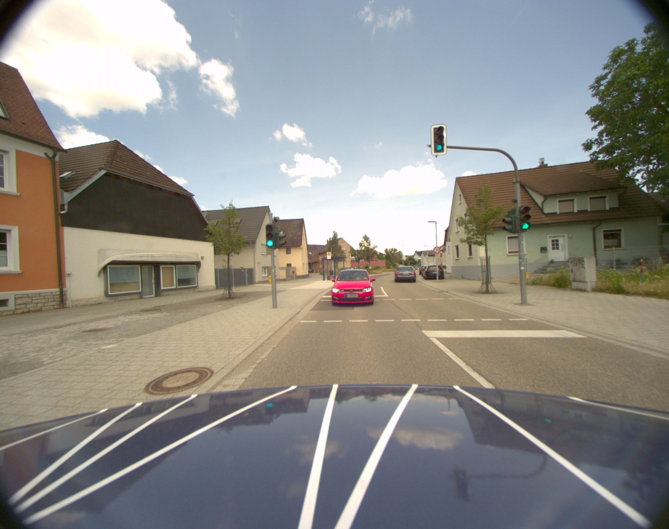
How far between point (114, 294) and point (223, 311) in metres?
9.06

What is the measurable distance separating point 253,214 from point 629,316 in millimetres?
28732

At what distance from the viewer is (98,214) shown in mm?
12617

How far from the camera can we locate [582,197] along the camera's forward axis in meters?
17.5

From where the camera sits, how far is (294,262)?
1502 inches

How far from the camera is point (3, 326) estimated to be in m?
8.09

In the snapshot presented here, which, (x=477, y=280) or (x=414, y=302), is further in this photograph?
(x=477, y=280)

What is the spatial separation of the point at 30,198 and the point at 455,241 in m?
30.3

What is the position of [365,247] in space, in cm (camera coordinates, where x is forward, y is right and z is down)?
(4196, 525, -345)

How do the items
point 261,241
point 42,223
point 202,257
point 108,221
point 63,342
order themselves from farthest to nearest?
1. point 261,241
2. point 202,257
3. point 108,221
4. point 42,223
5. point 63,342

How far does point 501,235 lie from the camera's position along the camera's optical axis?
18.6 metres

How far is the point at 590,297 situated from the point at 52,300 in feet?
76.2

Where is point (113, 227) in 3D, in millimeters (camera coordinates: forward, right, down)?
(13231, -12497, -2207)

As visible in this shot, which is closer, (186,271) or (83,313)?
(83,313)

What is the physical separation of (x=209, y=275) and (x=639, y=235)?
3228 cm

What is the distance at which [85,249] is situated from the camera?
1207 centimetres

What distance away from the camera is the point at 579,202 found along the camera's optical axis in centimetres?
1748

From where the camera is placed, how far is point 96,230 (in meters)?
12.5

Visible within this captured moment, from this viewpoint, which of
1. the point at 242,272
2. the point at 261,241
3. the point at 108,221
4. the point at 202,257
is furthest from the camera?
the point at 261,241

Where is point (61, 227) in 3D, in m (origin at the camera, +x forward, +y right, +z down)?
(11.30, -13.21, -1.89)

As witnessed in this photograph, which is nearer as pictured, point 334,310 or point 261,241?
point 334,310

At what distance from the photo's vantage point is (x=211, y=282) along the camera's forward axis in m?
19.3

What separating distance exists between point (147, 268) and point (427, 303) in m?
16.8
